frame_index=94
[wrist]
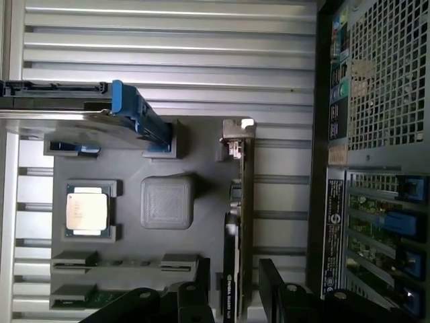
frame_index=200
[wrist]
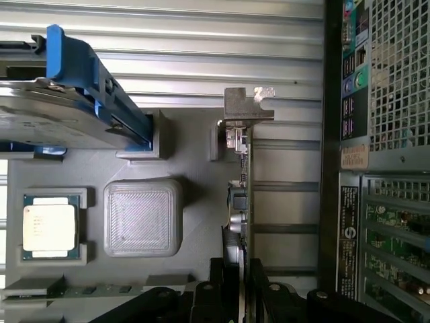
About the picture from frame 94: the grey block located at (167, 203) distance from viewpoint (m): 0.14
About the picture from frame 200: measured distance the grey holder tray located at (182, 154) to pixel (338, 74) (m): 0.16
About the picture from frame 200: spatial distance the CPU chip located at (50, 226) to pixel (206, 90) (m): 0.18
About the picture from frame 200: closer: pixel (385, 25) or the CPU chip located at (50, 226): pixel (385, 25)
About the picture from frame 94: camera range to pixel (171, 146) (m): 0.25
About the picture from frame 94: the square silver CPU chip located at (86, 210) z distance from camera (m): 0.27
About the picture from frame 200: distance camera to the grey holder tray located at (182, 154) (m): 0.24
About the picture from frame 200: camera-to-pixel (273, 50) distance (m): 0.25
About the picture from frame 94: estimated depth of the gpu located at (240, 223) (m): 0.22
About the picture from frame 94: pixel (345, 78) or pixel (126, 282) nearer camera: pixel (345, 78)
